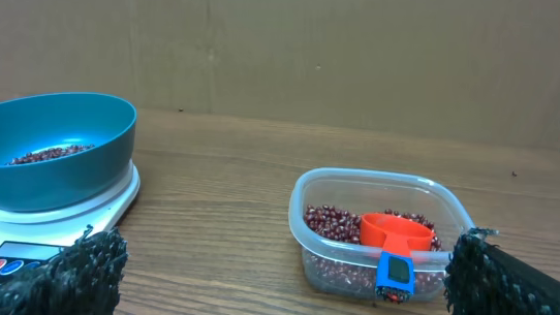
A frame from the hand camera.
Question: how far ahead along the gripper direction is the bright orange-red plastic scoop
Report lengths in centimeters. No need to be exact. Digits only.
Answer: 15

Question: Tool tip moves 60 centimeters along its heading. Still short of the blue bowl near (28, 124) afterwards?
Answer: No

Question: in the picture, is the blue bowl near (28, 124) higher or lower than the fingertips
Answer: Higher

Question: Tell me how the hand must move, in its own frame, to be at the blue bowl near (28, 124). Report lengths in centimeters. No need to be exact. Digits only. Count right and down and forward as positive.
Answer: -31, 9, 28

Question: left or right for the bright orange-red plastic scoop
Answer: right

